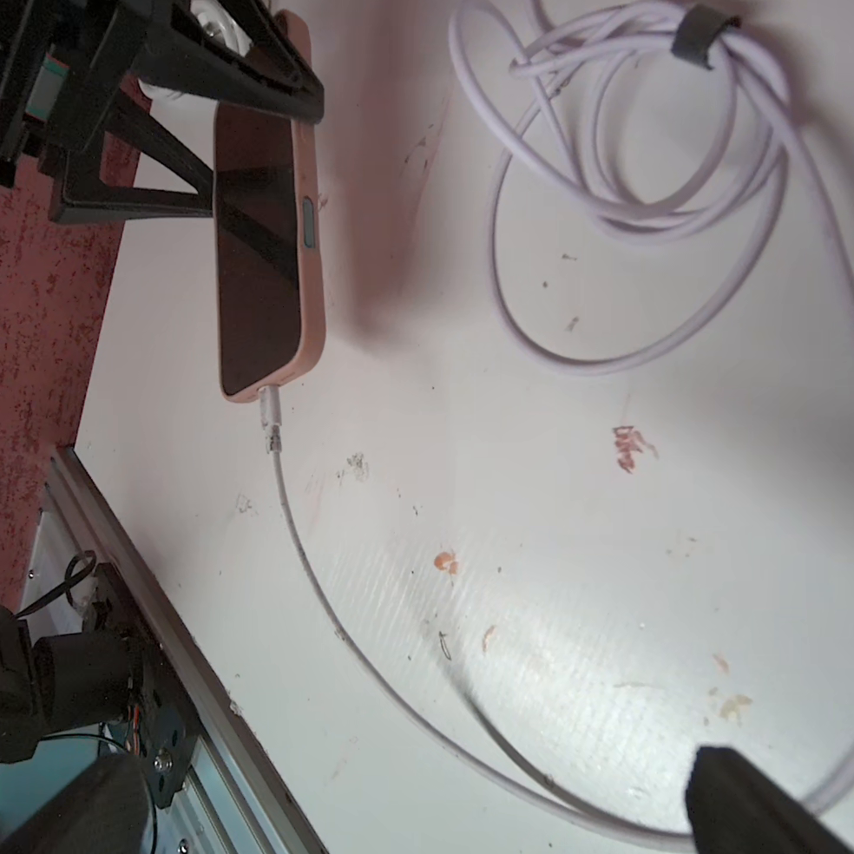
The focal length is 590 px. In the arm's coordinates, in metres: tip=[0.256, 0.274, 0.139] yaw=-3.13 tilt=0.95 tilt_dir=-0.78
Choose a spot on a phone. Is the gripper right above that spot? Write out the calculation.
Phone: pixel (261, 258)
Where the gripper would land: (692, 676)
Gap right in the picture ≈ -0.136 m
Gap up in the picture ≈ 0.149 m
Picture right, in the arm's axes = (cos(yaw), sin(yaw)) = (cos(-3.13), sin(-3.13)) = (-1.000, -0.012)
Picture up, in the arm's axes = (-sin(yaw), cos(yaw)) = (0.012, -1.000)
Move = gap right * picture right + gap up * picture up = -0.136 * (-1.000, -0.012) + 0.149 * (0.012, -1.000) = (0.138, -0.147) m
Target = tip + move = (0.256, 0.274) + (0.138, -0.147) = (0.394, 0.127) m
Distance to move = sqrt(0.138^2 + (-0.147)^2) = 0.202 m
Lined up (within 0.02 m)? 0.202 >= 0.02, so no
